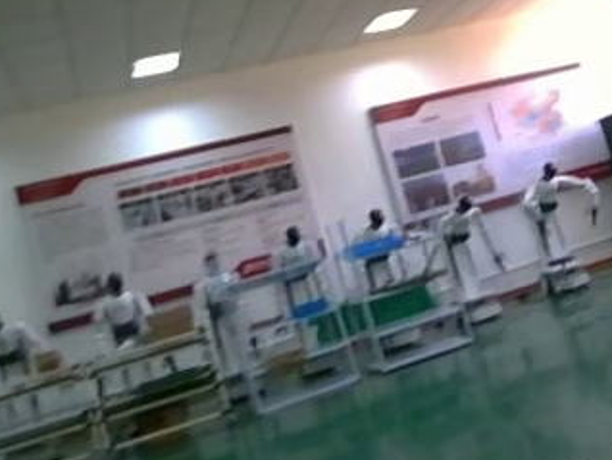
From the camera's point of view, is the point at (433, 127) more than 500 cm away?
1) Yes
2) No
1
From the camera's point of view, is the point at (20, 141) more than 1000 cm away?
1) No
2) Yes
1
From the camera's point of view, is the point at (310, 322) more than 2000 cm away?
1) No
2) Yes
1
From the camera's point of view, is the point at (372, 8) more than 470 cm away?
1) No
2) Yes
2
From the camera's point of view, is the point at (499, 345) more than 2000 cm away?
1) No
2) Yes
1
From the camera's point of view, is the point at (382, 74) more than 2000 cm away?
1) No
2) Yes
1
